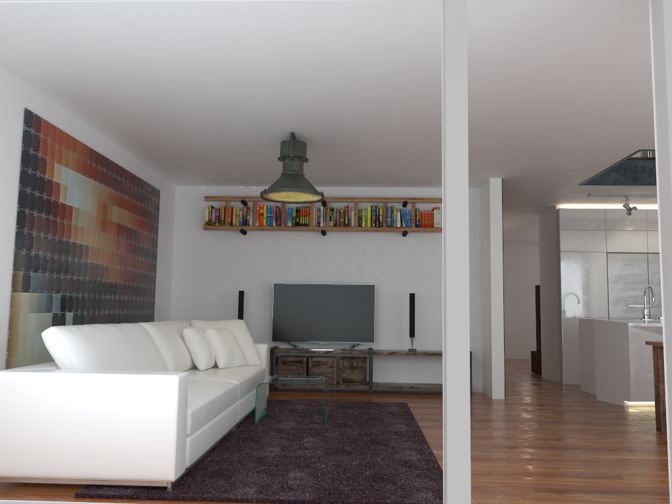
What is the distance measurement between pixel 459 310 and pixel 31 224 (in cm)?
331

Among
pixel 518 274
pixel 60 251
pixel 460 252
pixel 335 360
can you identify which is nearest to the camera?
pixel 460 252

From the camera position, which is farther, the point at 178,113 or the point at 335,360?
the point at 335,360

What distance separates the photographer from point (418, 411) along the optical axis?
556cm

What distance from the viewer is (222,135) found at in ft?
17.3

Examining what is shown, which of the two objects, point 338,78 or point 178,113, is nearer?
point 338,78

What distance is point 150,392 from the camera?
2.97 metres

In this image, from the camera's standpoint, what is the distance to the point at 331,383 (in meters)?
6.82

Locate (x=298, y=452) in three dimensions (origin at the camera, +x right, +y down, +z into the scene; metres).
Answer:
(-0.25, 1.31, 3.80)

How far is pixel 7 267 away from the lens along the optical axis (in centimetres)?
390

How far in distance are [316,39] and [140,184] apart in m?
3.48

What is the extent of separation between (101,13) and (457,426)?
9.01 ft

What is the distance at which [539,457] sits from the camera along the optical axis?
3859 mm

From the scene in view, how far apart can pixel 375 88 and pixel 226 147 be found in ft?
6.78

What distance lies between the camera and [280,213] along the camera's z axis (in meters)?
7.30

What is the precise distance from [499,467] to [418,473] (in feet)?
1.90

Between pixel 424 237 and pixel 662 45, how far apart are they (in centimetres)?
498

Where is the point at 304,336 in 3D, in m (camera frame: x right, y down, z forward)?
(-0.37, 1.01, 6.99)

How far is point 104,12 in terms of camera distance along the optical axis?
122 inches

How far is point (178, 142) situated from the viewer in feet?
18.0

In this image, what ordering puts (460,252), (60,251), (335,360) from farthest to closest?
(335,360) → (60,251) → (460,252)

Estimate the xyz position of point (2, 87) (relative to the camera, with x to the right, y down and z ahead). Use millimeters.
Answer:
(-2191, -1079, 3821)
